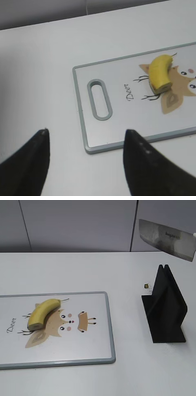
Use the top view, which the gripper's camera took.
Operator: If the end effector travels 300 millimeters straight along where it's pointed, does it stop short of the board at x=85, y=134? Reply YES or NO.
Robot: NO
